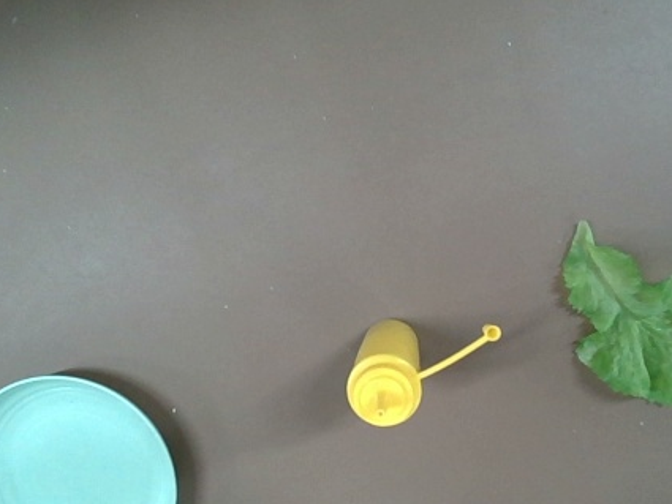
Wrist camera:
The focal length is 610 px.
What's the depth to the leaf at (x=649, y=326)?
approximately 48.6cm
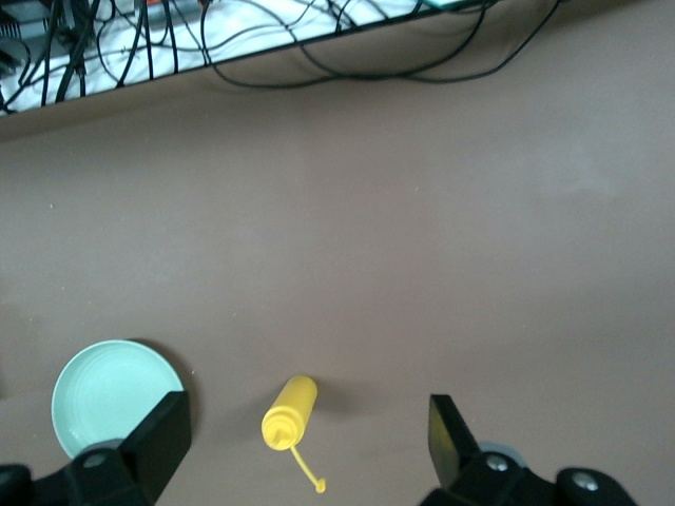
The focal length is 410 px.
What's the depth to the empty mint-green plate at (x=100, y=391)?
approximately 59.6cm
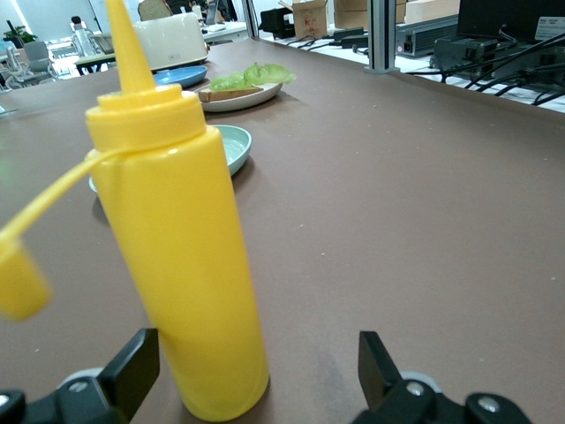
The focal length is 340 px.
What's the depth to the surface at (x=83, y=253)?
approximately 31.8cm
